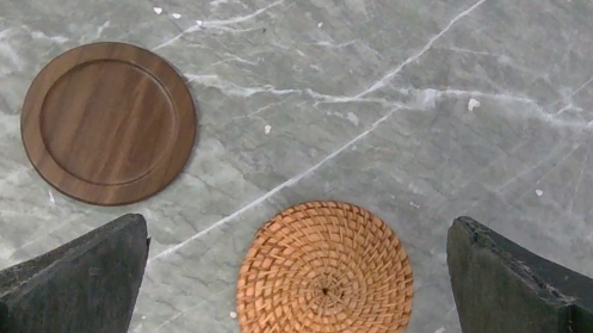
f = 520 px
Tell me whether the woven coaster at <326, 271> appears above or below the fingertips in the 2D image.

Below

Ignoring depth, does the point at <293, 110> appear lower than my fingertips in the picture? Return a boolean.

False

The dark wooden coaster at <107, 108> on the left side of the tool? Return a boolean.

True

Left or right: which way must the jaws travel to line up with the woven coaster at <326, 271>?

Right

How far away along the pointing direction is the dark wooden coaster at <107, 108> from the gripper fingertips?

~12.1 cm

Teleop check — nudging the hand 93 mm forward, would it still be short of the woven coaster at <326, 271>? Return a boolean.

False

